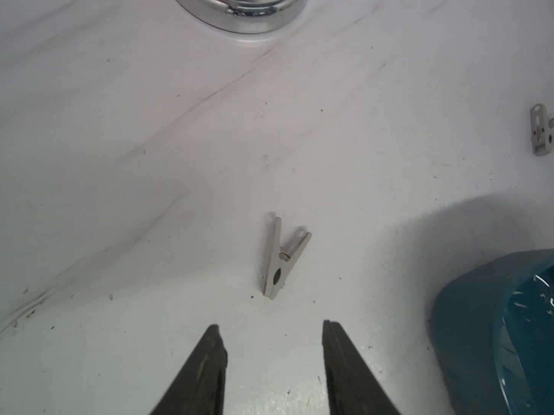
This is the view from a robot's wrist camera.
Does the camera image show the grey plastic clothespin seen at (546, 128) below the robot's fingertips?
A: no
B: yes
A
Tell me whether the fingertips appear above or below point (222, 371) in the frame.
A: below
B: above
B
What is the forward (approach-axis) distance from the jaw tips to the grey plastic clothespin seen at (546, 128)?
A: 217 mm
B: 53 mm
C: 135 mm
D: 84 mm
A
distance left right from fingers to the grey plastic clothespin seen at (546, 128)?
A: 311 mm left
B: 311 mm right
B
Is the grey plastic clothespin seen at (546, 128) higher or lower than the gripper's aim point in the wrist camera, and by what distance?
16 mm up
